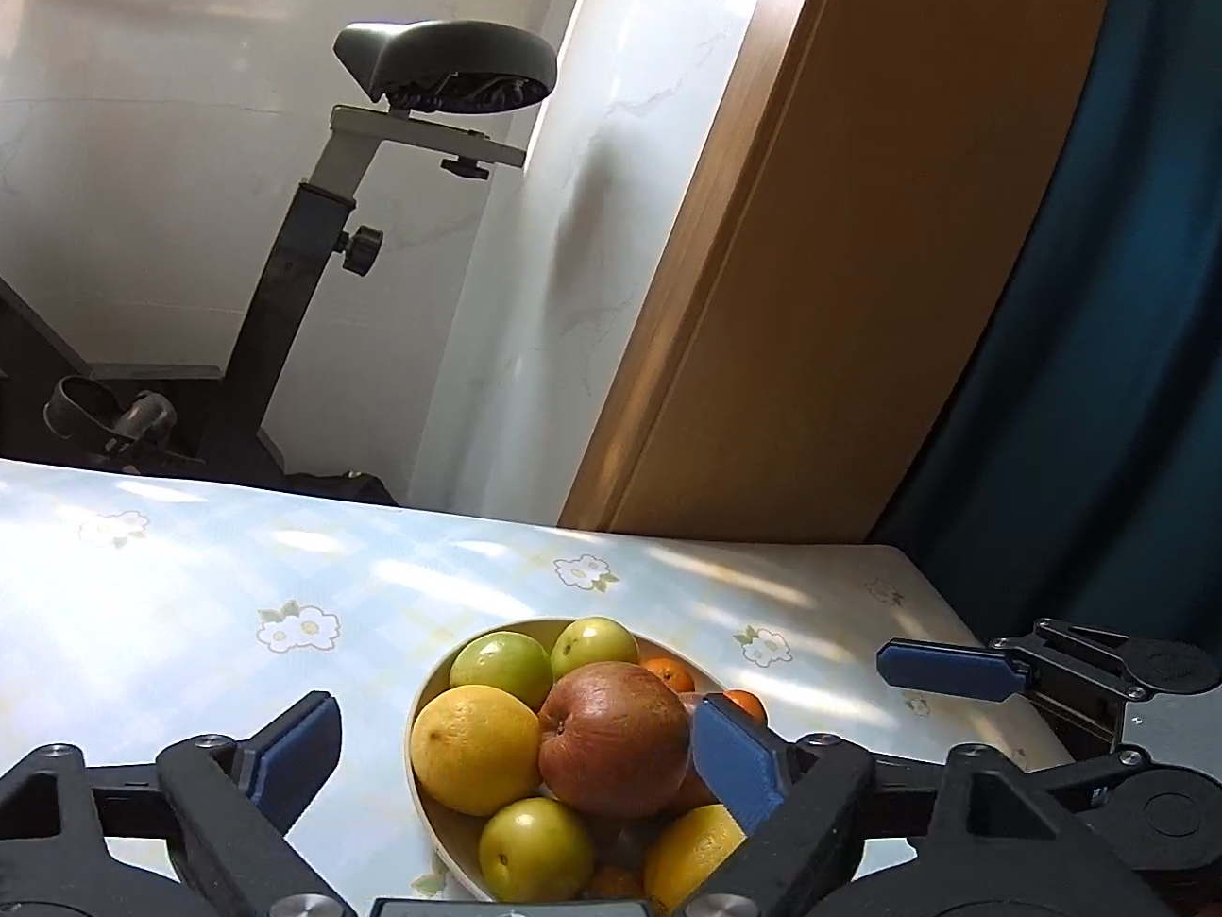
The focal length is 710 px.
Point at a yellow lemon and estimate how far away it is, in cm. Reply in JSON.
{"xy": [477, 739], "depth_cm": 27.2}
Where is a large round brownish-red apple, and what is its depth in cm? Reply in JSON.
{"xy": [613, 753], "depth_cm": 25.4}
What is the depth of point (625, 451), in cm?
53.5
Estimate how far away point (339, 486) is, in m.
1.137
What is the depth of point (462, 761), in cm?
26.9
